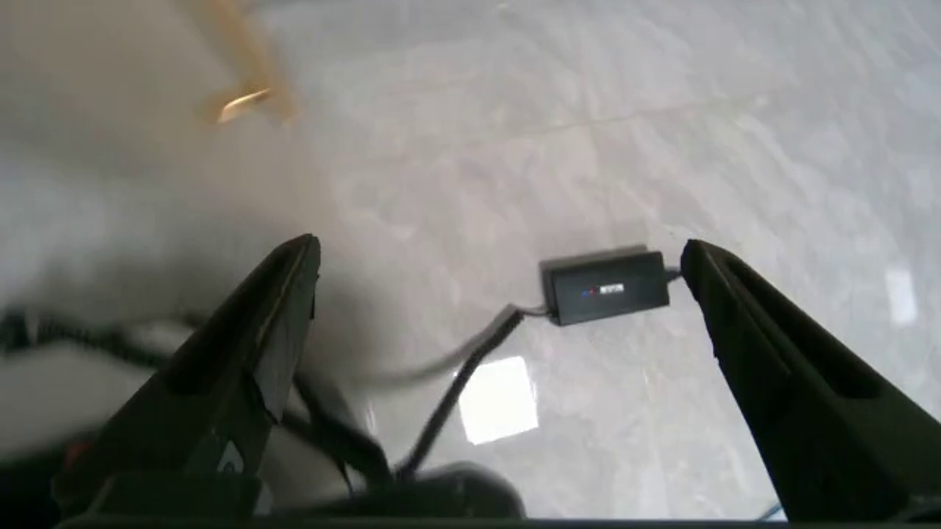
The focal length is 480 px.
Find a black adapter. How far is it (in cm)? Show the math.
Pixel: (603, 285)
Edge pixels: (546, 295), (669, 273)
Apparent size = √((669 - 546)² + (295 - 273)²) = 125 px
Actual size ≈ 20.7 cm
Depth = focal length · actual size / apparent size = 480 · 20.7 / 125 = 79.5 cm
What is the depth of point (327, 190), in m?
0.767
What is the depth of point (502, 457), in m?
0.806
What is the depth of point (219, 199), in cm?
74.3
